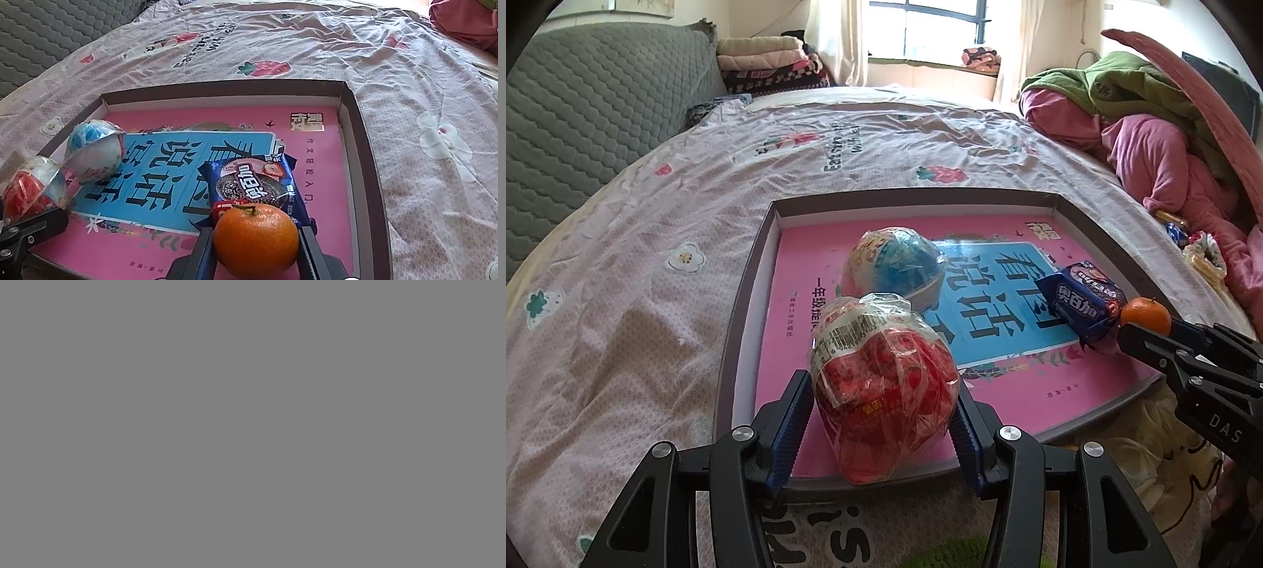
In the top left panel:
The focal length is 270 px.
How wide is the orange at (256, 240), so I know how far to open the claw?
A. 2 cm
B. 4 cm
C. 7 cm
B.
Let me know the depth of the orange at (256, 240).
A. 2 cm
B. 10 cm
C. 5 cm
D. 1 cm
B.
